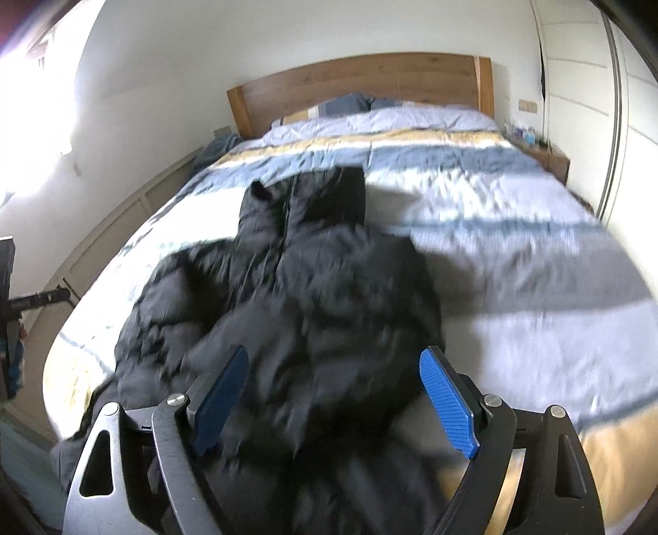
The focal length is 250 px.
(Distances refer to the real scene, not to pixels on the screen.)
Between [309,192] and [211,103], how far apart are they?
5.811ft

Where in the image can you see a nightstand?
(543, 157)

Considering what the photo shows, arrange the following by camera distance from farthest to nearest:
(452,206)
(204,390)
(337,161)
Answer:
1. (337,161)
2. (452,206)
3. (204,390)

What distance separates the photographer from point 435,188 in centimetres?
59.4

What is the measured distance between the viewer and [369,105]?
1.317m

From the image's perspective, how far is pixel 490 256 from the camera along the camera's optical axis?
1.251 ft

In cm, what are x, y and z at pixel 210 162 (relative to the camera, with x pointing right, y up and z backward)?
(-86.5, 81.0, -148.0)

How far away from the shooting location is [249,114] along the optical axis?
1.469 meters

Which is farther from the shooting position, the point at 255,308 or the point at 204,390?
the point at 255,308

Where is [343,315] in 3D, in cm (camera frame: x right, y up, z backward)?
(1.0, -3.8, -26.0)

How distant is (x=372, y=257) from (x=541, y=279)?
0.992ft

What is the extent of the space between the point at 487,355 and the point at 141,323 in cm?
49.7

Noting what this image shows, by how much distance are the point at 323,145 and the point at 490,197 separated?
0.826 meters

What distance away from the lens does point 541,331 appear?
0.261m

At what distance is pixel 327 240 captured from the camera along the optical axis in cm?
42.1

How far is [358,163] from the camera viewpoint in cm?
81.7

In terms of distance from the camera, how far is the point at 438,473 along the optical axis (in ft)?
0.607

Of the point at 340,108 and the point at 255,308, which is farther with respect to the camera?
the point at 340,108
